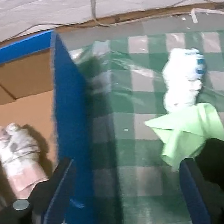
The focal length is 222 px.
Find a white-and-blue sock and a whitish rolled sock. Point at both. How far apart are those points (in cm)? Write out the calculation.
White-and-blue sock: pixel (183, 81), depth ≈ 26.8 cm
Whitish rolled sock: pixel (17, 150), depth ≈ 24.9 cm
Difference across the image ≈ 22.4 cm
Depth difference = 26.8 − 24.9 = 1.9 cm
Distance = √(difference across the image² + depth difference²) = √(22.4² + 1.9²) = 22.5 cm
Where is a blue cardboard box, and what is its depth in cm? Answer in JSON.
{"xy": [69, 121], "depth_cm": 21.7}
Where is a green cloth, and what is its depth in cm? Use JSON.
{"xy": [185, 131], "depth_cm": 23.8}
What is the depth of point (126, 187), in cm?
23.8
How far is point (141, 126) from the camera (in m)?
0.277
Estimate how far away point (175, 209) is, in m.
0.229
